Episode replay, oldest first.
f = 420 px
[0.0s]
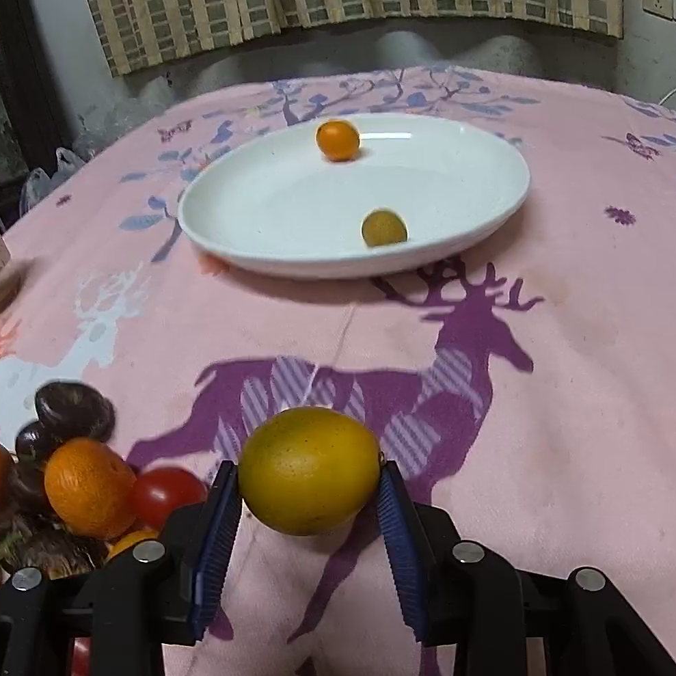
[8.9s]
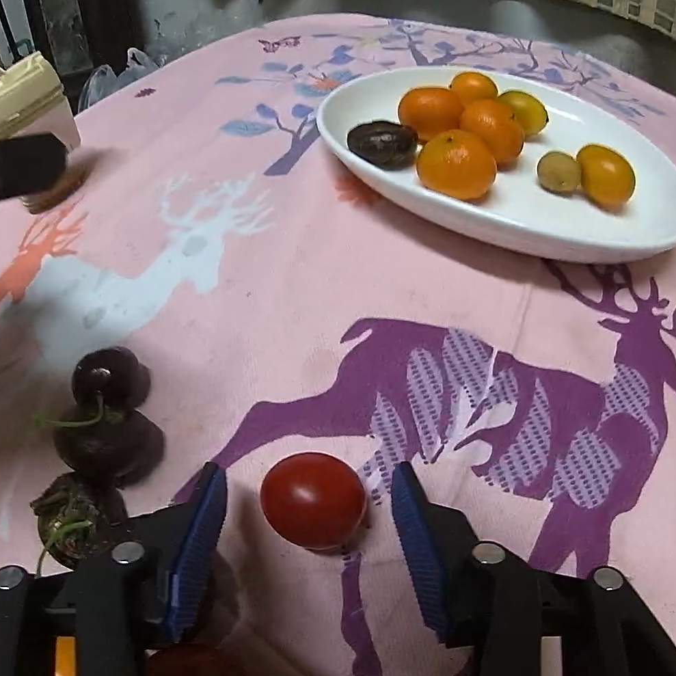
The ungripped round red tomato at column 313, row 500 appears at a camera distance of 113 millimetres.
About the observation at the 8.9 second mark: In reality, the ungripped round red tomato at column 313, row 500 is 32 millimetres wide.
